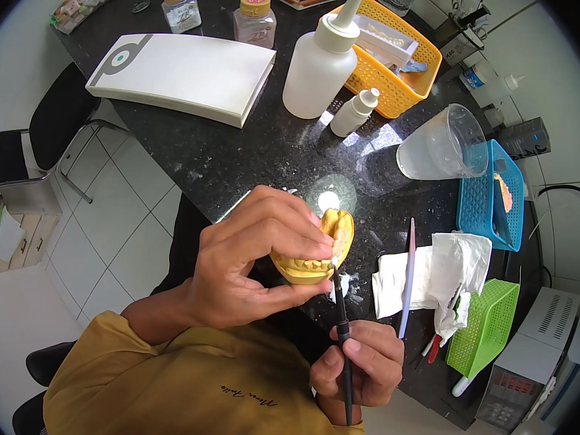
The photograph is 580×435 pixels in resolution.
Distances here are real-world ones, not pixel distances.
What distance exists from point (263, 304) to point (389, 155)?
0.661 feet

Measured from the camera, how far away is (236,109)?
6.87 inches

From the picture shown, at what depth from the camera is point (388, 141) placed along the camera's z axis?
227 millimetres

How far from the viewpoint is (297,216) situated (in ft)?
0.465

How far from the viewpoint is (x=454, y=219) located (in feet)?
0.799

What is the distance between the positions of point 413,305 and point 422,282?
0.030 m

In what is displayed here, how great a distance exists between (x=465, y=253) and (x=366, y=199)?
0.425ft

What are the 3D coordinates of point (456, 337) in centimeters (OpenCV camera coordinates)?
(25.7, 17.7, 23.1)

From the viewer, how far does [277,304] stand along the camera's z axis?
0.152m

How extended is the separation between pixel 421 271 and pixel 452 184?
128 millimetres

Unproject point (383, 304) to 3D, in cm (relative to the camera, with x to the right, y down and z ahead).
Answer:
(10.2, 9.2, 21.2)

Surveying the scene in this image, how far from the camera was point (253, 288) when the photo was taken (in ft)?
0.498

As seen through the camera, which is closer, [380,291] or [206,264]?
[206,264]

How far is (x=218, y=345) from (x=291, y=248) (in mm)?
300

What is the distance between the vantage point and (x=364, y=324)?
0.155 meters

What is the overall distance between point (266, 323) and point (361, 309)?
0.785 ft

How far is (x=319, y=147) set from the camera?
0.213 m

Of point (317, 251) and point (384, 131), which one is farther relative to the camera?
point (384, 131)

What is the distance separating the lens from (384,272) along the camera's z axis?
0.216 m

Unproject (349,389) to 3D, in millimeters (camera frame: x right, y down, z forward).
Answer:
(51, 139, 137)

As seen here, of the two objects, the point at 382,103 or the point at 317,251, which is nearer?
the point at 317,251
